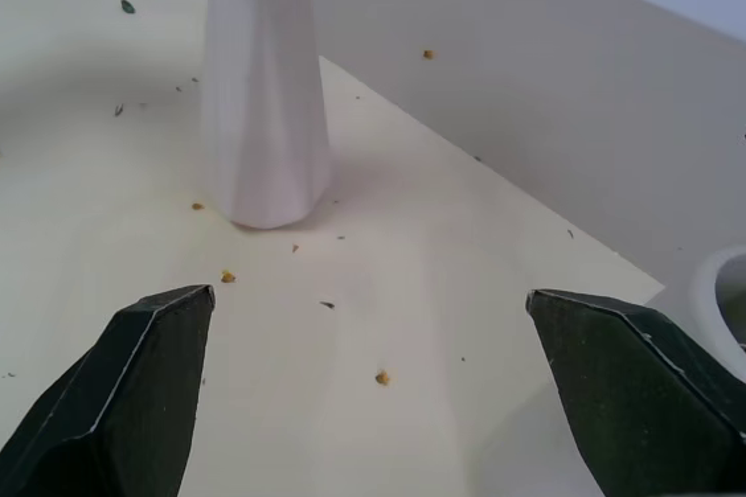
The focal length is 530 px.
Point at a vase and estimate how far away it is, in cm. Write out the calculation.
Location: (265, 135)
Endpoints: (203, 92), (320, 79)
Size in pixels = √((320 - 203)² + (92 - 79)²) = 118 px
Real size ≈ 6.0 cm
Depth = focal length × real size / size in pixels = 530 × 6.0 / 118 = 26.9 cm
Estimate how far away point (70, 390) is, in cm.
6.2
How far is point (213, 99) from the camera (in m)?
0.265
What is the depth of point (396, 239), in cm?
31.9
